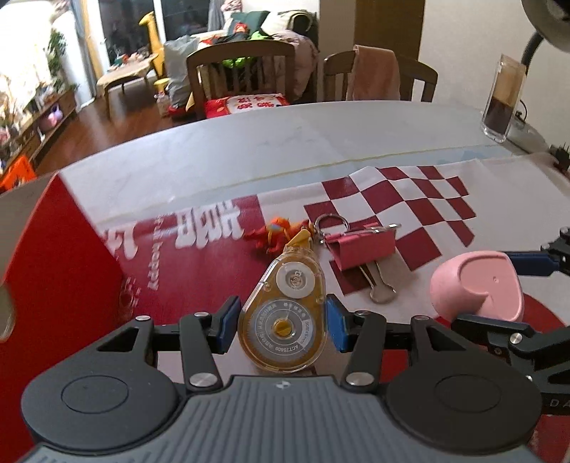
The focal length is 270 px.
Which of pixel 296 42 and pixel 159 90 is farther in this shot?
pixel 159 90

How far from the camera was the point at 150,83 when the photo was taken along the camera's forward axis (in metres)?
2.541

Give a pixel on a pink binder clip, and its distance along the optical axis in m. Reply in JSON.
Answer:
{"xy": [360, 249], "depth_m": 0.185}

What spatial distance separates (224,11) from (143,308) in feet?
14.897

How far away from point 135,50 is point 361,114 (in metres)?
4.538

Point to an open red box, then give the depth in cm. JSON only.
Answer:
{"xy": [53, 267], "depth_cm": 10.7}

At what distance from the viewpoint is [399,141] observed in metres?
0.324

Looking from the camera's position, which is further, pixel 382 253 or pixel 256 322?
pixel 382 253

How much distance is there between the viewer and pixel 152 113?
2.234 metres

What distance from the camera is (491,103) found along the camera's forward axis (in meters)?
0.335

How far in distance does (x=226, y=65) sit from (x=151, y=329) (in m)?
1.632

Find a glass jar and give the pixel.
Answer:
(502,103)

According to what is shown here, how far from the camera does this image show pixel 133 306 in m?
0.177

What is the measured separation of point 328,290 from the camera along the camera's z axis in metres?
0.185

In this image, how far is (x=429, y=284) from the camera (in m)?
0.180

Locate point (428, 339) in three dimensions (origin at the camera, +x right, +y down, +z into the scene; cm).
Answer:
(4.9, 3.4, 7.5)

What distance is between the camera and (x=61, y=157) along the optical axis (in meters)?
1.877

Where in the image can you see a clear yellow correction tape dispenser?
(283, 321)

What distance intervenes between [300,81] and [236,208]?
1587 millimetres

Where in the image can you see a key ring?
(331, 223)

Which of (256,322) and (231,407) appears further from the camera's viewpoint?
(256,322)

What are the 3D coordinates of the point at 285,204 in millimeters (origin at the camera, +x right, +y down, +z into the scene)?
(4, -31, 243)

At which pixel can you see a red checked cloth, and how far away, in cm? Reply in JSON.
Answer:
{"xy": [428, 199], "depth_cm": 23.0}
